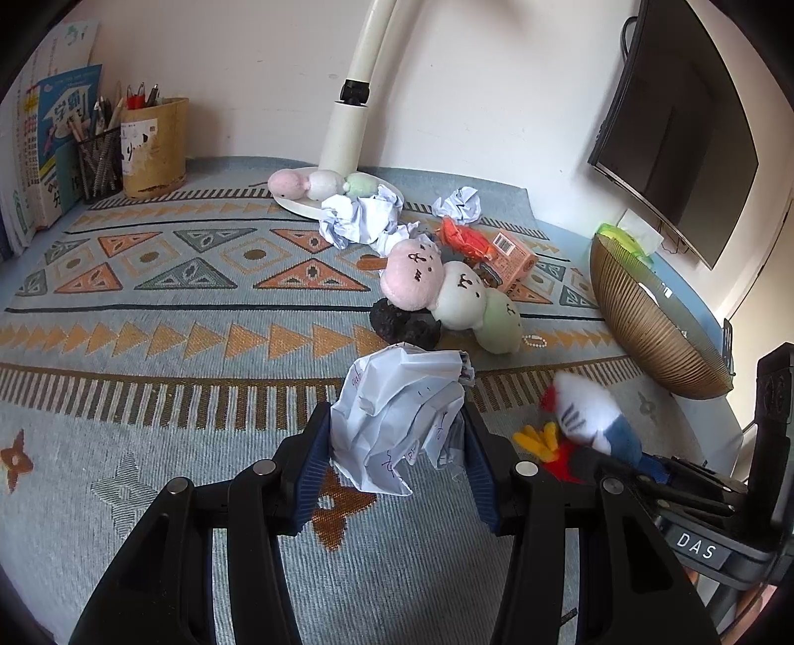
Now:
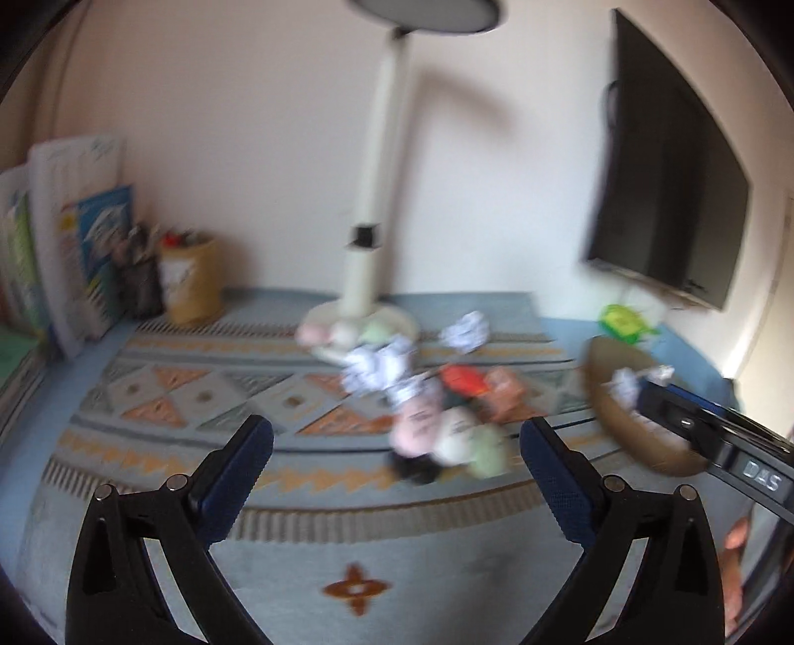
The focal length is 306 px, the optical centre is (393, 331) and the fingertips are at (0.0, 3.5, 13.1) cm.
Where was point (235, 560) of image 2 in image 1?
[156, 458]
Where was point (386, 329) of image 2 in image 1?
[371, 181]
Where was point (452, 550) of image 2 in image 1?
[457, 445]
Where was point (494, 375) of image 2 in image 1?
[497, 242]
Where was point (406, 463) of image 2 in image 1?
[395, 324]
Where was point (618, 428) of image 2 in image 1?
[631, 330]
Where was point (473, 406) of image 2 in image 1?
[475, 270]
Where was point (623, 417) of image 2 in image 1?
[641, 316]
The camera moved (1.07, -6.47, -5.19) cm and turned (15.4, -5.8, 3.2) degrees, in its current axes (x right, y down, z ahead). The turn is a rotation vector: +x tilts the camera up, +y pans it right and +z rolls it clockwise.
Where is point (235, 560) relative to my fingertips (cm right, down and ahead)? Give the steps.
In image 1: (156, 458)
Lens distortion: large, but it has little effect on this depth
With the camera's turn undone = (156, 458) rotated by (-15.4, 5.8, -3.2) degrees = (178, 569)
Shift in x = 178 - 235 = -57 px
Pixels from centre = 178 - 393 = -215 px
Depth = (focal length × move right - pixels from centre × move ahead) / shift = (306 × 1.07 - (-215) × (-5.19)) / (-57) = (327.42 - 1115.85) / (-57) = -788.43 / (-57) = 13.8 cm
Right of the camera ≈ -10.3 cm
Down from the camera ≈ 15.0 cm
From the fingertips = (right, down, depth) - fingertips = (-10.3, 15.0, 13.8) - (0.0, 3.5, 13.1) = (-10.3, 11.5, 0.7) cm
Would the fingertips close on that exact spot? no
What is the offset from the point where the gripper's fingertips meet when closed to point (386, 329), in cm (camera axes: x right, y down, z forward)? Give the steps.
In image 1: (371, 181)
Lens distortion: too large to triangulate
Depth ≈ 34.8 cm
Right of the camera = (x - centre x) × depth / focal length = (386 - 393) × 34.8 / 306 = -0.8 cm
Down from the camera = (y - centre y) × depth / focal length = (329 - 331) × 34.8 / 306 = -0.2 cm
From the fingertips = (right, down, depth) - fingertips = (-0.8, -0.2, 34.8) - (0.0, 3.5, 13.1) = (-0.8, -3.7, 21.7) cm
Would the fingertips close on that exact spot? no
